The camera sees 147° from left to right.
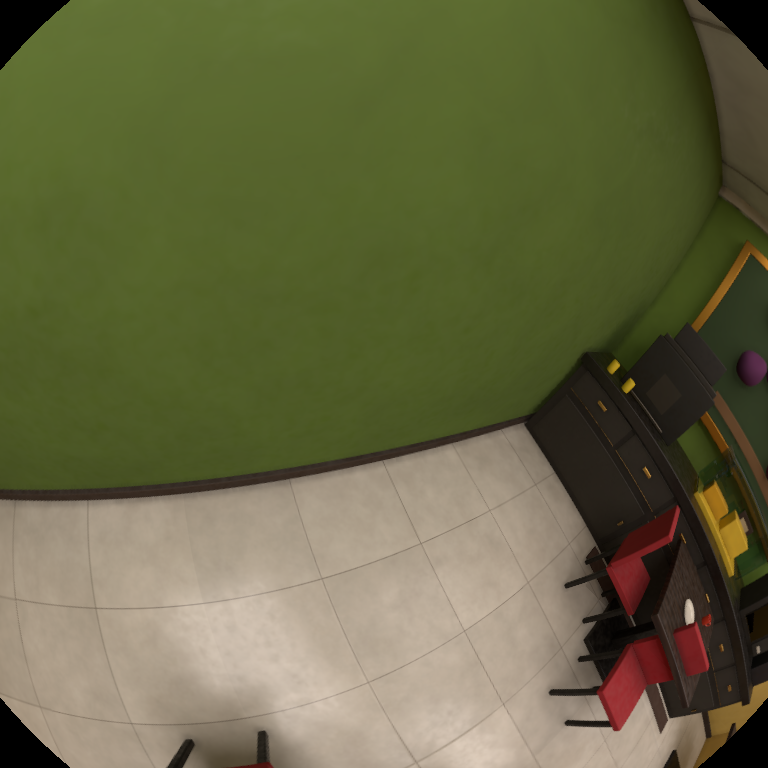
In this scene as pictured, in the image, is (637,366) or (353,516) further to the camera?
(637,366)

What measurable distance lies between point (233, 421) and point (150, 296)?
23.54 inches

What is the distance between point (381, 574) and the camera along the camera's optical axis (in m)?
1.336

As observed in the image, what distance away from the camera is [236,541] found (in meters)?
1.195

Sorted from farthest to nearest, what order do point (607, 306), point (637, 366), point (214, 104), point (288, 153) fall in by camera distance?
point (637, 366) → point (607, 306) → point (288, 153) → point (214, 104)

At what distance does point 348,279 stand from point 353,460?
114.9 centimetres

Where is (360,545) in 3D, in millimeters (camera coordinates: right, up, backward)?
(-124, -852, -1416)

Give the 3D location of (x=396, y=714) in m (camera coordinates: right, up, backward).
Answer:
(0.060, -1.577, -0.789)

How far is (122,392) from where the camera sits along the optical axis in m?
0.690

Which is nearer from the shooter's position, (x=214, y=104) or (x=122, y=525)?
(x=214, y=104)

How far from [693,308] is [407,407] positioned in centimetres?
283.1

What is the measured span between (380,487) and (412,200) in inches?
59.35

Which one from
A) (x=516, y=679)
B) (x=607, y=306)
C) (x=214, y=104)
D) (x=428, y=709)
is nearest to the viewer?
(x=214, y=104)

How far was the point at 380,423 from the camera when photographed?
1.498 m

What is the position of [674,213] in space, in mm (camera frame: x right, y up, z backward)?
(1913, 1123, -1053)

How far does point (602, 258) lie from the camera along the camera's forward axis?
3.770 ft

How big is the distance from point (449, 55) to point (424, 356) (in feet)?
3.422

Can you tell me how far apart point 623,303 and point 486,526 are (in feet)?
6.265

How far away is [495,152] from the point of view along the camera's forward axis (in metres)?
0.596

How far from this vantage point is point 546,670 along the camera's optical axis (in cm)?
105.1

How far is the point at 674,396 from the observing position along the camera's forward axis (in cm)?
149.3

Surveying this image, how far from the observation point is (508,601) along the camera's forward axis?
4.546ft

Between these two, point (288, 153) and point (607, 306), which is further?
point (607, 306)
